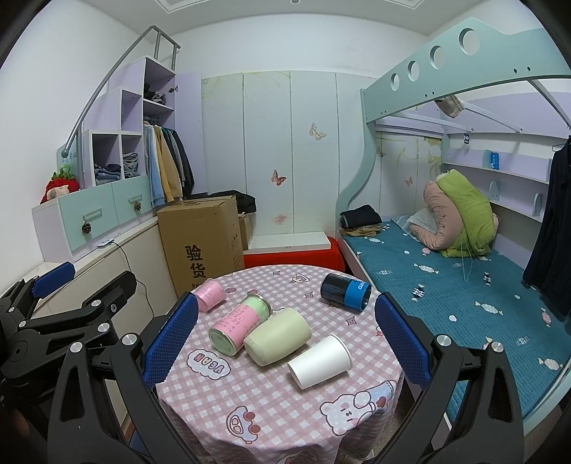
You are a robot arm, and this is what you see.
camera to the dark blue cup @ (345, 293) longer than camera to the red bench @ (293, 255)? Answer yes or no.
No.
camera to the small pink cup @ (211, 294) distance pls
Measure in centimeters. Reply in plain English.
In camera coordinates, the small pink cup @ (211, 294) has a depth of 50.4 cm.
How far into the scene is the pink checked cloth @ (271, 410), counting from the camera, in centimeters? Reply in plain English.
The depth of the pink checked cloth @ (271, 410) is 25.6 cm.
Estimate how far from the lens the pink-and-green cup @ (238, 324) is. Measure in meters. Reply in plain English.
The pink-and-green cup @ (238, 324) lies at roughly 0.382 m from the camera.
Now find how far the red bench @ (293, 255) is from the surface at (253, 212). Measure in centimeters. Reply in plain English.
The segment joining the surface at (253, 212) and the red bench @ (293, 255) has a length of 49.6 cm.
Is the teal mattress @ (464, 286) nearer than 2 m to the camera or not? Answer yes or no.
Yes.
